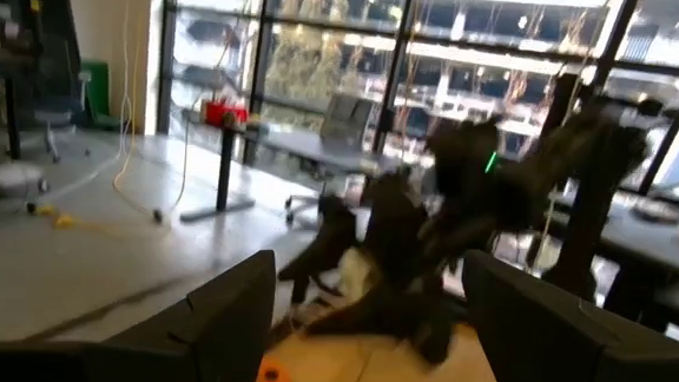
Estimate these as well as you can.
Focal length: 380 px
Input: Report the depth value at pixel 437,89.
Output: 3.2 m
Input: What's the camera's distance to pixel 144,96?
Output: 4.4 m
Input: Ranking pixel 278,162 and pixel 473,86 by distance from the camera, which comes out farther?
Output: pixel 278,162
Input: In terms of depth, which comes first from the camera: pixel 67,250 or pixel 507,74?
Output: pixel 67,250
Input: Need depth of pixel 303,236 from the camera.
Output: 3.0 m
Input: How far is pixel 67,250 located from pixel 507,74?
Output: 3.2 m
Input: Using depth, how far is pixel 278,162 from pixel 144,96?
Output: 1.9 m
